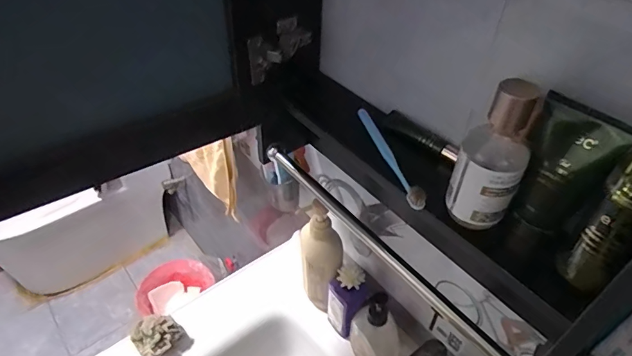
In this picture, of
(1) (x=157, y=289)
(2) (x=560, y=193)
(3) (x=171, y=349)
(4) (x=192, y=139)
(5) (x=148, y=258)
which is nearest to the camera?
(2) (x=560, y=193)

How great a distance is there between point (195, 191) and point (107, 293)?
1.702ft

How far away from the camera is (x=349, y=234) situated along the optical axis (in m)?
0.81

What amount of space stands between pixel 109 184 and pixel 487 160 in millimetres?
1379

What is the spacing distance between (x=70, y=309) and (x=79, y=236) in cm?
28.7

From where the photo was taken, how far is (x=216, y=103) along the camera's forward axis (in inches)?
20.43

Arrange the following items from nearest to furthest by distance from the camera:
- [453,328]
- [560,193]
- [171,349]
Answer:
[560,193] < [453,328] < [171,349]

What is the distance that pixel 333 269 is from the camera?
712 mm

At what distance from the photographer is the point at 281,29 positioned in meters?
0.55

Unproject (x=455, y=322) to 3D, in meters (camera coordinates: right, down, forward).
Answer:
(0.213, 0.222, 0.660)

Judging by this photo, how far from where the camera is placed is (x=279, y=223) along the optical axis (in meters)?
1.75

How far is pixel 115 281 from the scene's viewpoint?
5.439 feet

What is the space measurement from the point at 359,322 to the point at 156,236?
1277 millimetres

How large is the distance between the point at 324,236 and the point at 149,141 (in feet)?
1.01

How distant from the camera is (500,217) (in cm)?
41.5

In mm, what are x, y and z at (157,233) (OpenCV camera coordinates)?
(-646, 226, 1748)

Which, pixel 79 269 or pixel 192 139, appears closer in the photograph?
pixel 192 139

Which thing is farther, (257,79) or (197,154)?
(197,154)

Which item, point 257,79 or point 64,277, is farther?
point 64,277

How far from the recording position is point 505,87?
13.40 inches

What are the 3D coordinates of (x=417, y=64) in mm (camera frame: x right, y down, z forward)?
(120, -135, 512)

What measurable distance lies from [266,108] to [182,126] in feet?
0.40

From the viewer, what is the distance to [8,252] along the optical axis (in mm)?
1461
